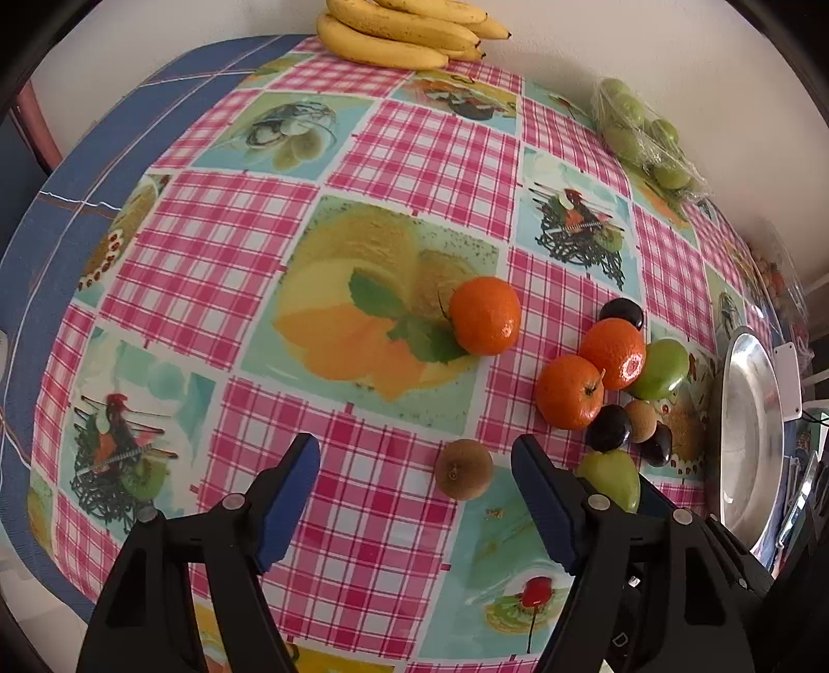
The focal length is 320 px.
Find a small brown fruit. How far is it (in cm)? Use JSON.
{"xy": [462, 469], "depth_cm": 12.3}
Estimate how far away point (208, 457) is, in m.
0.125
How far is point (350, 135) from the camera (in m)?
0.192
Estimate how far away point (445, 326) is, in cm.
16.3
